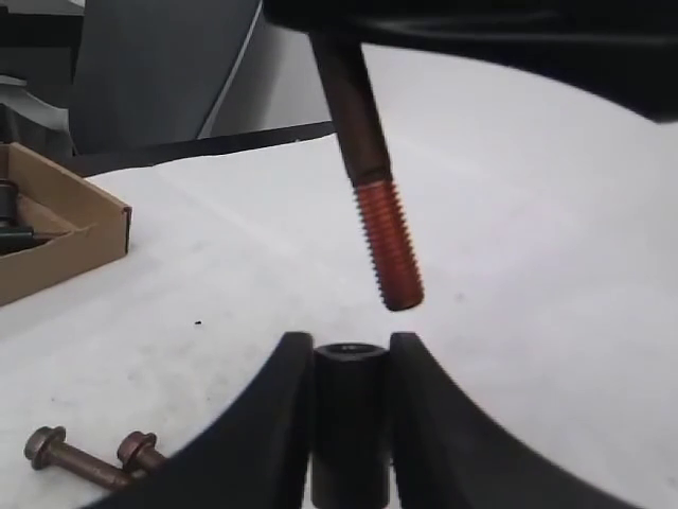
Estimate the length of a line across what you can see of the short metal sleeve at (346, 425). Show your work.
Real span ≈ 1.4 cm
Edge pixels: (315, 425), (386, 425)
Span in the image = 386 - 315 = 71 px
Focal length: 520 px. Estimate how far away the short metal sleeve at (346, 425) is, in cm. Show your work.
Distance from the camera = focal length · real span / span in the image = 520 · 1.4 / 71 = 10.3 cm
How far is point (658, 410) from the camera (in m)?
0.36
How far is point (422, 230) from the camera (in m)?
0.54
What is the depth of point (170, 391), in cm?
29.8
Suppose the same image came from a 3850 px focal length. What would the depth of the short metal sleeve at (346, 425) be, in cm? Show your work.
Distance from the camera = focal length · real span / span in the image = 3850 · 1.4 / 71 = 75.9 cm
